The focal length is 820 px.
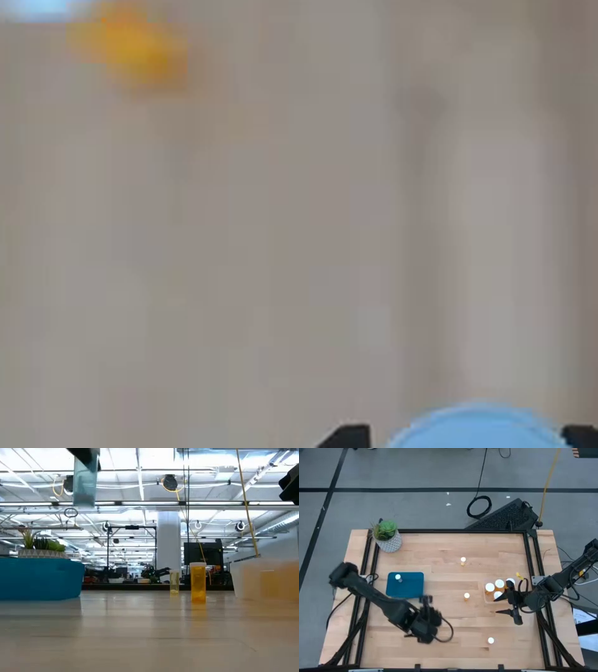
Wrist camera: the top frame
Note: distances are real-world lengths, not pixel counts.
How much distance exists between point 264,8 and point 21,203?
11.4 cm

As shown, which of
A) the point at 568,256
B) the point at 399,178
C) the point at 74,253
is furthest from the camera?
the point at 74,253

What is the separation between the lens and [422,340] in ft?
0.838

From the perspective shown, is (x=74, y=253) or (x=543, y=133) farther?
(x=74, y=253)

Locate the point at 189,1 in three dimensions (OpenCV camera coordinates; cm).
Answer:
(-3.8, -7.8, 31.1)

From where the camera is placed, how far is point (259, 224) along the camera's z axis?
0.929 feet

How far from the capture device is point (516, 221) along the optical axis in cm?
25.3

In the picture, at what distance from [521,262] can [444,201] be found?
0.104ft

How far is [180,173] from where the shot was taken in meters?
0.298

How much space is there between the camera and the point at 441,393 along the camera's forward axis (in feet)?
0.818

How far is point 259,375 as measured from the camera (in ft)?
0.891

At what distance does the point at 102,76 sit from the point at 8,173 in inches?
1.99

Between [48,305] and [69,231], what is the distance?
0.090 ft

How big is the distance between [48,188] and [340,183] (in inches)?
4.38

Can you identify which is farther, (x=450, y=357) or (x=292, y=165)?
(x=292, y=165)

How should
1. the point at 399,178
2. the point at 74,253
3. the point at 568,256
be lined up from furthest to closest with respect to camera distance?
the point at 74,253
the point at 399,178
the point at 568,256

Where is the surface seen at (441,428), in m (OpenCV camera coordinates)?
(0.016, 0.023, 0.090)

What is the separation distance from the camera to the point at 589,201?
0.246m

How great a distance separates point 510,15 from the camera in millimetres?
268

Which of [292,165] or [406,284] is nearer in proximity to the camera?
[406,284]

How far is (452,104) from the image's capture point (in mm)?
268

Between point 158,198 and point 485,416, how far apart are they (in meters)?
0.222

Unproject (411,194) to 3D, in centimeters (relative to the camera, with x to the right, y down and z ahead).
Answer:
(3.7, -1.0, 26.7)
